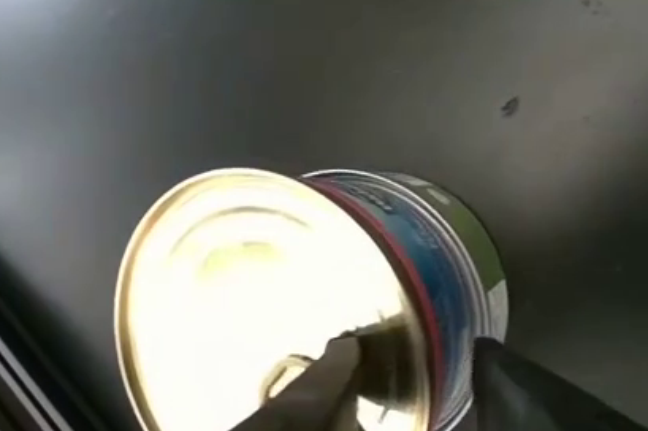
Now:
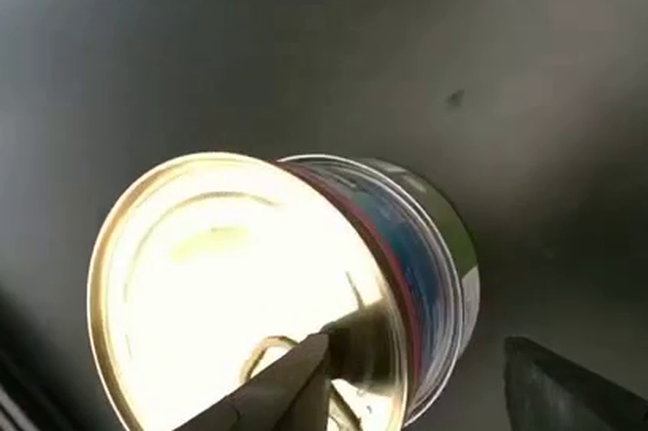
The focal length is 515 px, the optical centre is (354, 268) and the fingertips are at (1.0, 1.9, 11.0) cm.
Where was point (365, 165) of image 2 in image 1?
[389, 179]
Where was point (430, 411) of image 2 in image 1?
[455, 430]
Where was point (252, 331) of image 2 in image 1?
[272, 348]
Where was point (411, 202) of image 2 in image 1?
[434, 215]
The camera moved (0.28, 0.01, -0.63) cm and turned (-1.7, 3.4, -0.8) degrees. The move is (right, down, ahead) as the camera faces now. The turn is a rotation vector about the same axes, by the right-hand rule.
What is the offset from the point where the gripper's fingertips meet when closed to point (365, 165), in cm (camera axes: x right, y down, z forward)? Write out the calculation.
In image 1: (389, 179)
Lens distortion: small
With the camera's turn undone = (389, 179) rotated by (1.7, -3.4, 0.8) degrees = (360, 164)
Shift in x = 360 - 365 = -5 px, too small to triangulate
Estimated depth ~ 15.1 cm
Right of the camera = (x - centre x) * depth / focal length = (365 - 354) * 15.1 / 515 = 0.3 cm
Down from the camera = (y - centre y) * depth / focal length = (165 - 268) * 15.1 / 515 = -3.0 cm
From the fingertips = (right, down, depth) - fingertips = (0.3, -3.0, 15.1) - (1.0, 1.9, 11.0) = (-0.7, -4.9, 4.1) cm
If I closed now, would that point be between the fingertips? no
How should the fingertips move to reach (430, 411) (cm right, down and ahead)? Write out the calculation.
In image 1: (455, 430)
Lens distortion: too large to triangulate
Estimated depth ~ 17.5 cm
Right of the camera = (x - centre x) * depth / focal length = (430 - 354) * 17.5 / 515 = 2.6 cm
Down from the camera = (y - centre y) * depth / focal length = (411 - 268) * 17.5 / 515 = 4.9 cm
From the fingertips = (right, down, depth) - fingertips = (2.6, 4.9, 17.5) - (1.0, 1.9, 11.0) = (1.6, 3.0, 6.5) cm
If I closed now, would that point be between the fingertips? no
